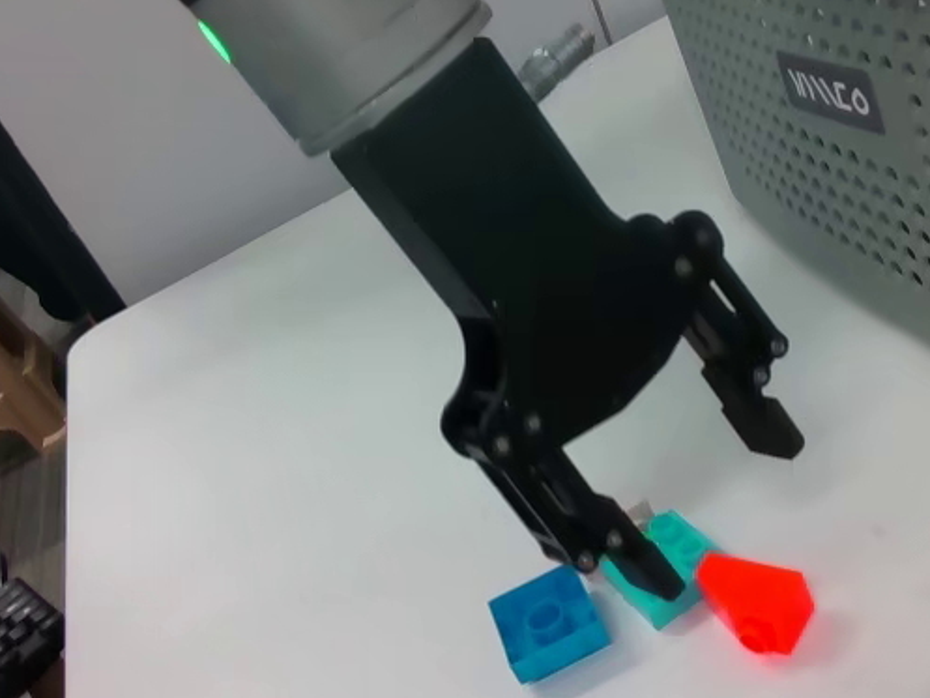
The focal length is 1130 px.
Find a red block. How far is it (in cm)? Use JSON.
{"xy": [762, 601], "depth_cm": 32.7}
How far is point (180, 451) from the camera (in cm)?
57.5
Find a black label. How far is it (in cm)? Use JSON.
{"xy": [837, 92], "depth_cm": 36.8}
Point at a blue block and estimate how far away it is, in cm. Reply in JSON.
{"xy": [551, 625], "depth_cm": 35.8}
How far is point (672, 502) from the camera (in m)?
0.399
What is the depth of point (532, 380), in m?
0.270
